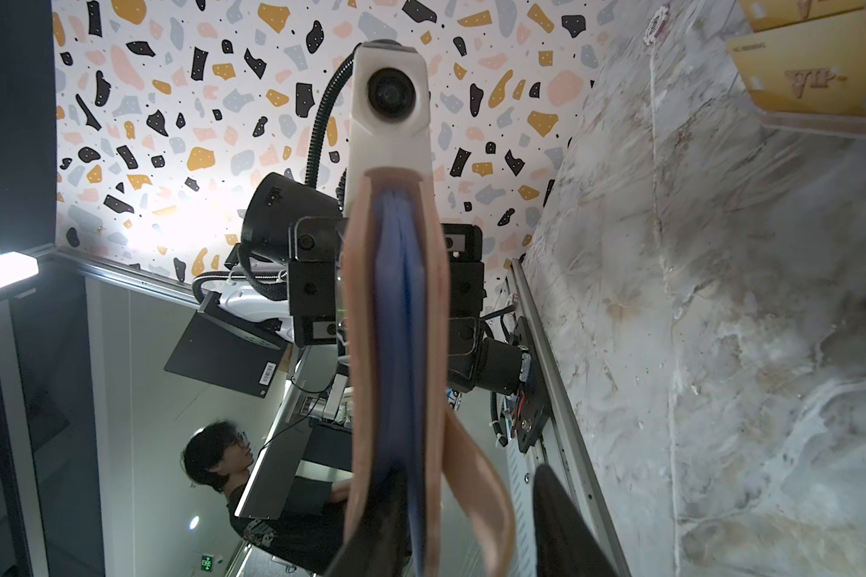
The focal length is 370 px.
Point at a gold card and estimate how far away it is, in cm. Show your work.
Position in the image: (812, 66)
Opposite edges: (802, 24), (821, 113)
Size in pixels = sqrt((821 - 802)^2 + (113 - 24)^2) = 91 px
Physical size: about 4.3 cm
Distance = focal length * physical size / size in pixels = 370 * 4.3 / 91 = 17.5 cm
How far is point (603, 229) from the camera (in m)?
0.40
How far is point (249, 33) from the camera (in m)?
0.65
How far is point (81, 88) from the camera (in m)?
0.69
